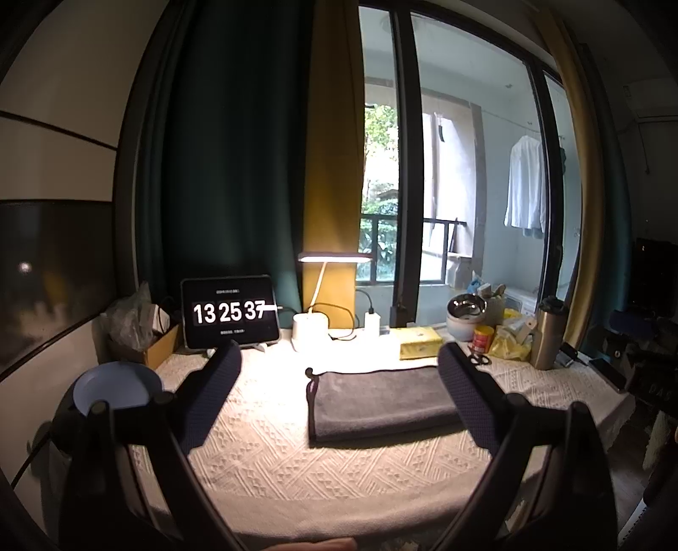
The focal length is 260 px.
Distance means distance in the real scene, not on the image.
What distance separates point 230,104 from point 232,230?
13.88 inches

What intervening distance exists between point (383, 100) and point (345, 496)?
2.637 m

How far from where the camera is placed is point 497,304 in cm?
69.4

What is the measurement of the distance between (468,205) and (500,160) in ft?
2.090

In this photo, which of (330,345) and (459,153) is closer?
(330,345)

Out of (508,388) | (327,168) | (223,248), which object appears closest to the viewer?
(508,388)

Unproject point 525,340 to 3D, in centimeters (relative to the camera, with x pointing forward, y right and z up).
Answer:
(53.3, 49.5, -17.5)

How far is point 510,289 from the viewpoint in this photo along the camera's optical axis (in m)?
2.237

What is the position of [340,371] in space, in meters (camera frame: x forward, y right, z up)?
(0.556, 0.009, -0.219)

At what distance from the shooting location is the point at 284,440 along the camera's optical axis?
13.26 inches

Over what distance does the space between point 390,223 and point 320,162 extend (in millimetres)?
1900

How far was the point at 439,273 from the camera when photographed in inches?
101.71

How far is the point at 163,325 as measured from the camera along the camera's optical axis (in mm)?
486

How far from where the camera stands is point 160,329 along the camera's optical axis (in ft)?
1.541

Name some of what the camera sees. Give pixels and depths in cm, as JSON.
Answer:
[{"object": "towel", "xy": [382, 399], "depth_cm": 44.1}, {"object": "table", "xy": [271, 458], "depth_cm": 29.5}, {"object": "lit desk lamp", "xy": [335, 257], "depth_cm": 52.4}]

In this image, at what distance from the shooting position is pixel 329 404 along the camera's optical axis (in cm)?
42.3

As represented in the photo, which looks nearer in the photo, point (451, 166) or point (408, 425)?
point (408, 425)

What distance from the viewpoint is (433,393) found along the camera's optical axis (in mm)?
441
